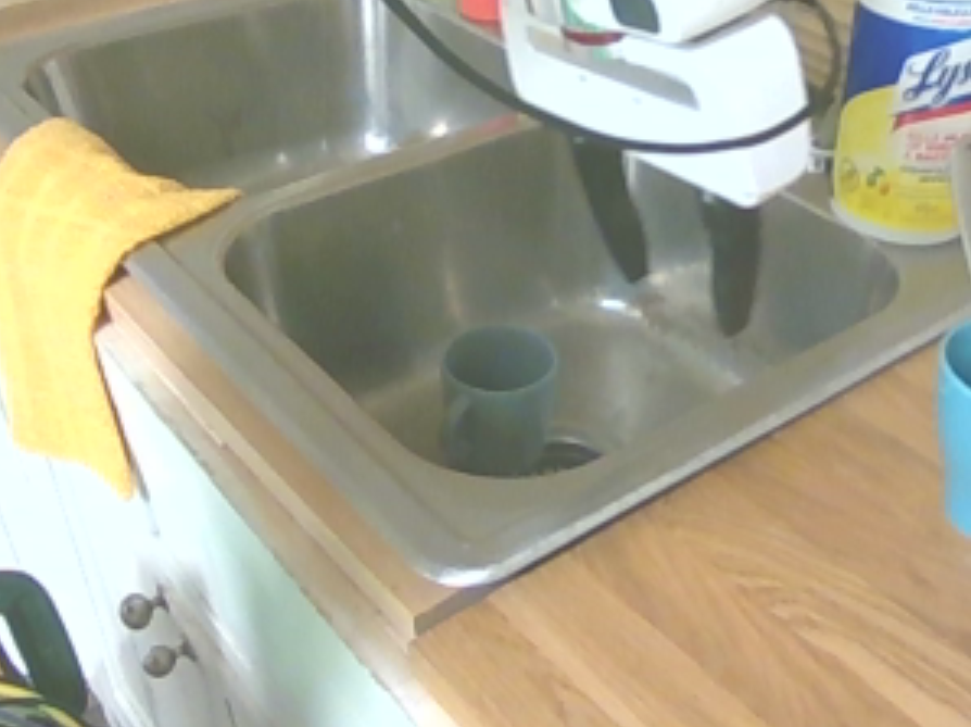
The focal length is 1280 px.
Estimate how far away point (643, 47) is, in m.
0.546
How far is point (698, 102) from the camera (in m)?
0.555
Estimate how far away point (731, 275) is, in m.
0.625
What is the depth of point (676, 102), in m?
0.566
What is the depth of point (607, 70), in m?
0.607
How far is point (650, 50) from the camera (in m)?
0.544
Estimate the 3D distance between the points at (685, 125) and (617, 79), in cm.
5.0
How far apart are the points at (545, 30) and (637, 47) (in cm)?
10.2
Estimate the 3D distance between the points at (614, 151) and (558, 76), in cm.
5.3
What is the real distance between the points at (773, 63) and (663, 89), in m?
0.060
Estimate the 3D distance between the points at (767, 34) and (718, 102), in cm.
3.6
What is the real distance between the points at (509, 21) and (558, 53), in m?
0.040
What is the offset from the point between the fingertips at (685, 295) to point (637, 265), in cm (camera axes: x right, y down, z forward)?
-2.5, -1.8, 2.6
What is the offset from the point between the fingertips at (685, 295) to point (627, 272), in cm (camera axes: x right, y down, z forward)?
-3.1, -1.4, 2.3
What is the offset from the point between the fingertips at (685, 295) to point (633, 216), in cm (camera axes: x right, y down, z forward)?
-2.8, -4.3, 1.1
